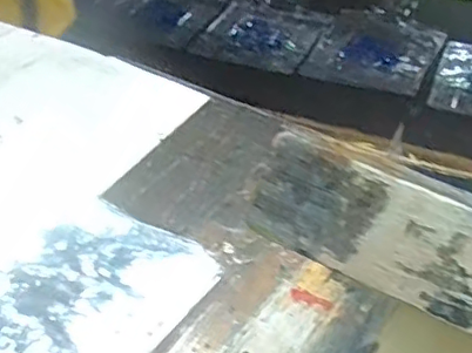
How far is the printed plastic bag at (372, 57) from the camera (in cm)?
147.3
